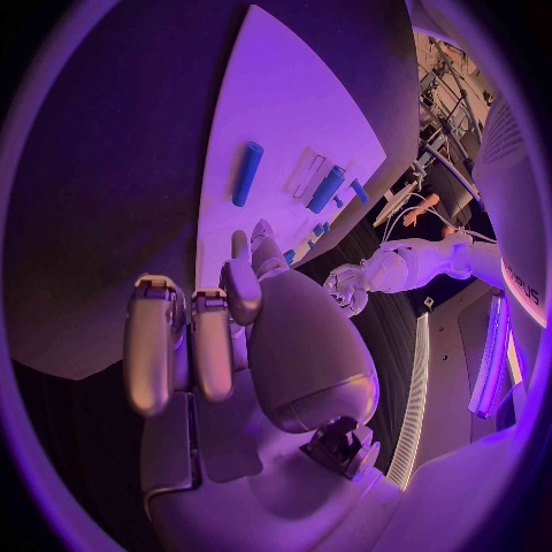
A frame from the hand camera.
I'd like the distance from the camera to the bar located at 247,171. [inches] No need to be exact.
5 in
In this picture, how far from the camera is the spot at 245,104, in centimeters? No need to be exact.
8 cm
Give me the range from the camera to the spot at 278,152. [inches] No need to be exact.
5 in
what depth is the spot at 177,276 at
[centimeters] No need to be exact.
19 cm
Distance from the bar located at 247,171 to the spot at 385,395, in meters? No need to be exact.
1.90 m
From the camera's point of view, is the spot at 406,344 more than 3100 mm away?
No
